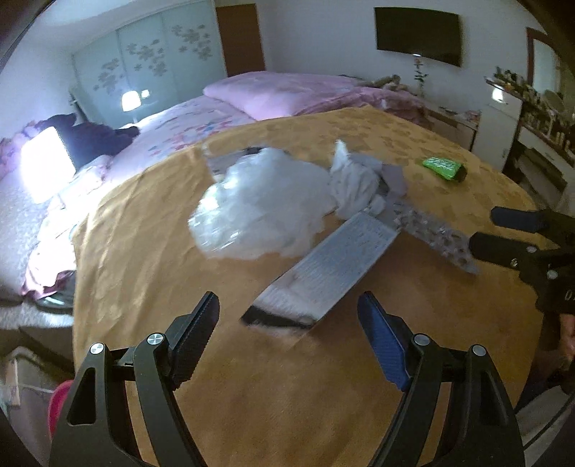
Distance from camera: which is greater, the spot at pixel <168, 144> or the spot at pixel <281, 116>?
the spot at pixel <168, 144>

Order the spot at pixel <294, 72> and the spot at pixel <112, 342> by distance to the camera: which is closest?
the spot at pixel <112, 342>

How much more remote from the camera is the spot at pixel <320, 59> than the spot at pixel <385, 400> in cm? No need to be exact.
217 cm

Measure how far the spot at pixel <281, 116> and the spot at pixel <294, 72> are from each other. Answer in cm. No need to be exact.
321 cm

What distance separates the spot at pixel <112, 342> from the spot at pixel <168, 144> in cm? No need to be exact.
92 cm

